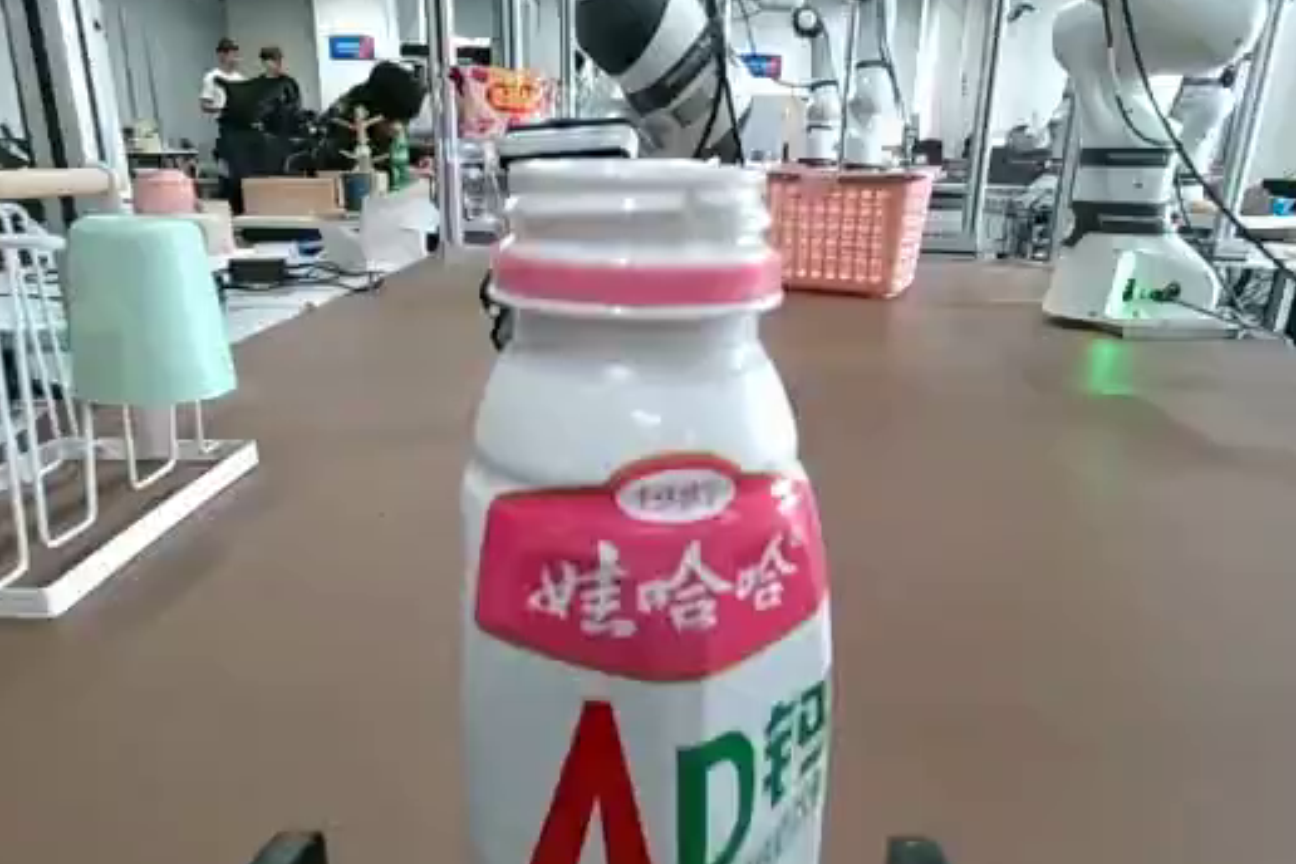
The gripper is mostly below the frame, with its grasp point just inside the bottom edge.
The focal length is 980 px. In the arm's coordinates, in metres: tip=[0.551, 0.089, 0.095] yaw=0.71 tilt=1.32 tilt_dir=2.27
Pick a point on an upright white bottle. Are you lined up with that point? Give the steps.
Upright white bottle: at (649, 674)
Going straight down, the gripper lands at: (613, 849)
Error right in the image: about 0.006 m
Error up in the image: about -0.011 m, after correcting for the viewing angle (in raw pixels, the point is above the landing spot)
Image right, in the arm's axes = (cos(yaw), sin(yaw)) = (cos(0.71), sin(0.71)) = (0.758, 0.652)
Image up, in the arm's axes = (-sin(yaw), cos(yaw)) = (-0.652, 0.758)
Move = error right * image right + error up * image up = 0.006 * (0.758, 0.652) + (-0.011) * (-0.652, 0.758) = (0.012, -0.004) m
Goal = tip + move = (0.551, 0.089) + (0.012, -0.004) = (0.563, 0.085) m
Length of the move = sqrt(0.012^2 + (-0.004)^2) = 0.013 m
Lined up (within 0.02 m)? 0.013 < 0.02, so yes
